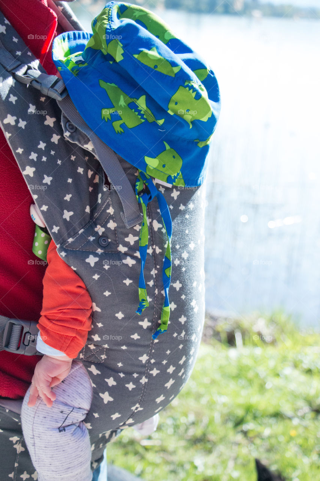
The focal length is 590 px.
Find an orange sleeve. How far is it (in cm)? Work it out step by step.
Position in the image: (63, 307)
Opposite edges: (52, 240), (70, 357)
Apparent span = sqrt((70 - 52)^2 + (357 - 240)^2) = 118 px
Physical span: about 17.8 cm
Depth = focal length * physical span / apparent span = 590 * 17.8 / 118 = 89.0 cm
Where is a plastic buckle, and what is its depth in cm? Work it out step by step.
Position in the image: (42, 83)
Opposite edges: (14, 73), (66, 94)
Apparent span = sqrt((66 - 14)^2 + (94 - 73)^2) = 56 px
Physical span: about 8.3 cm
Depth = focal length * physical span / apparent span = 590 * 8.3 / 56 = 87.4 cm
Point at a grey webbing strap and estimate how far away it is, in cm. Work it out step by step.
Position in the image: (106, 164)
Opposite edges: (66, 96), (141, 221)
Apparent span = sqrt((141 - 66)^2 + (221 - 96)^2) = 146 px
Physical span: about 22.1 cm
Depth = focal length * physical span / apparent span = 590 * 22.1 / 146 = 89.3 cm
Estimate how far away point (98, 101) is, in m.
0.885
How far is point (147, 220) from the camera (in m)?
0.932
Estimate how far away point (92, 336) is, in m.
0.933
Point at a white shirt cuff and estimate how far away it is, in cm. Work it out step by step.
Position in the image: (47, 348)
Opposite edges: (36, 341), (64, 355)
Apparent span = sqrt((64 - 36)^2 + (355 - 341)^2) = 31 px
Physical span: about 4.7 cm
Depth = focal length * physical span / apparent span = 590 * 4.7 / 31 = 89.5 cm
